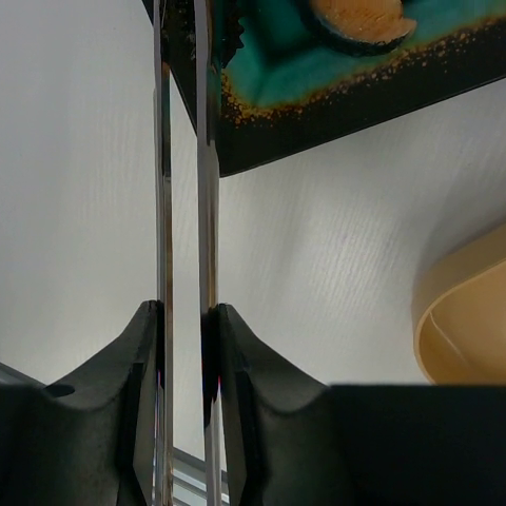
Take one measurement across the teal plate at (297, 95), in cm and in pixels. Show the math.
True size ≈ 11.1 cm
Opposite edges: (224, 88), (472, 88)
Apparent size = 472 − 224 = 248 px
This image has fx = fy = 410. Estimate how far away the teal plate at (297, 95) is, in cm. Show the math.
Distance from the camera = focal length × true size / apparent size = 410 × 11.1 / 248 = 18.4 cm
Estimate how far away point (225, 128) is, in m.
0.220
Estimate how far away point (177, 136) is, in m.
0.250
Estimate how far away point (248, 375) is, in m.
0.083
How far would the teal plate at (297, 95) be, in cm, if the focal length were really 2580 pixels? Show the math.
Distance from the camera = focal length × true size / apparent size = 2580 × 11.1 / 248 = 115.5 cm
